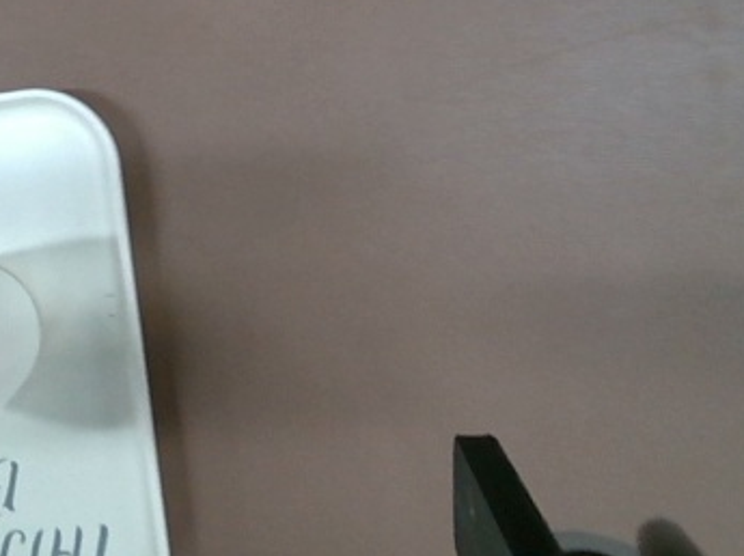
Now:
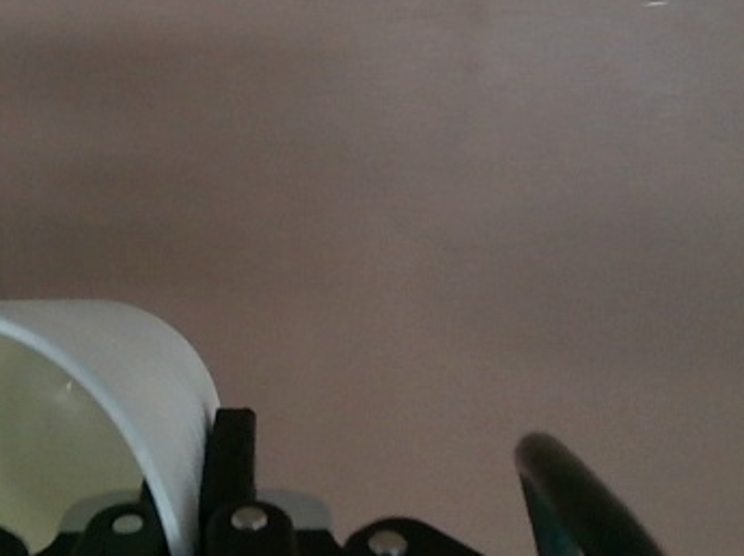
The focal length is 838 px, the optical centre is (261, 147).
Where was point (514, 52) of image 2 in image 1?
out of view
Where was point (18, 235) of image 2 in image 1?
[212, 354]
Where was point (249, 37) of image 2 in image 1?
[450, 85]
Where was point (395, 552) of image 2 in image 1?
on the gripper
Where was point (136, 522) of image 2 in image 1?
on the gripper
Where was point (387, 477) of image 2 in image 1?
out of view
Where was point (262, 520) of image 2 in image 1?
on the gripper
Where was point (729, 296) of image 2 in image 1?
out of view
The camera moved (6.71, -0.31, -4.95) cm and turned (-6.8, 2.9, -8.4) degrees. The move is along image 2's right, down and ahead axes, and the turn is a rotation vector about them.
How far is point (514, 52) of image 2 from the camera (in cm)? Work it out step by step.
Same point in image 1: out of view, so can't triangulate
Estimated depth ~ 36.0 cm
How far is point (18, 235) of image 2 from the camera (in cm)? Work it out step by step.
Same point in image 1: (212, 354)
Lens distortion: small
Corrected for the turn = (212, 354) rotated by (6.8, -2.9, 8.4) degrees = (149, 240)
Disparity in x = 149 - 18 = 131 px
Pixels from centre = 149 - 261 = -112 px
Depth = (focal length * move right - pixels from centre * move ahead) / disparity = (838 * 6.71 - (-112) * (-4.95)) / 131 = (5622.98 - 554.4) / 131 = 5068.58 / 131 = 38.7 cm
